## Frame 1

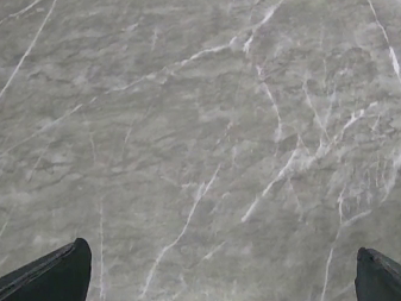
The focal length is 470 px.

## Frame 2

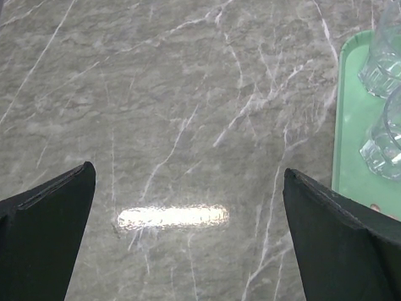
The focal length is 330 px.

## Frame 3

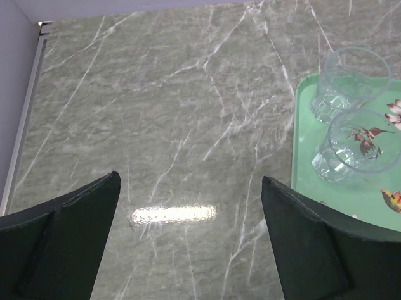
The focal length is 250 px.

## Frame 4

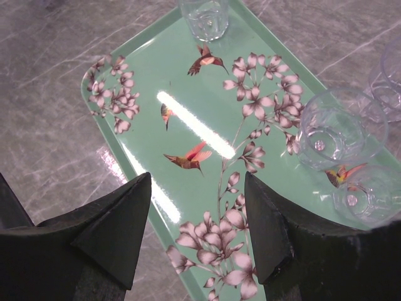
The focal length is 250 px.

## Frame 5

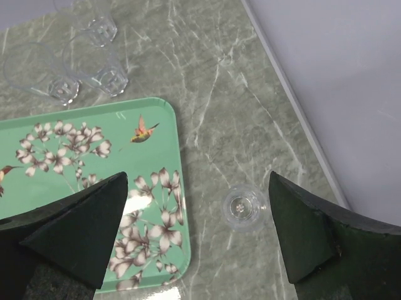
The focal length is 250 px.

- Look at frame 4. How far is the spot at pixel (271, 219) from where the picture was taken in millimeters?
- 87 millimetres
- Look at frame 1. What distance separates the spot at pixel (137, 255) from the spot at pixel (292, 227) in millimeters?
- 132 millimetres
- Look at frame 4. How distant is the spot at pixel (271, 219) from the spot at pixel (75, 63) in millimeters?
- 492 millimetres
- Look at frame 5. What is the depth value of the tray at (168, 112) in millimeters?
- 438 millimetres
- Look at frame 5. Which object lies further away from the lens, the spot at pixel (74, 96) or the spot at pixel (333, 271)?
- The spot at pixel (74, 96)
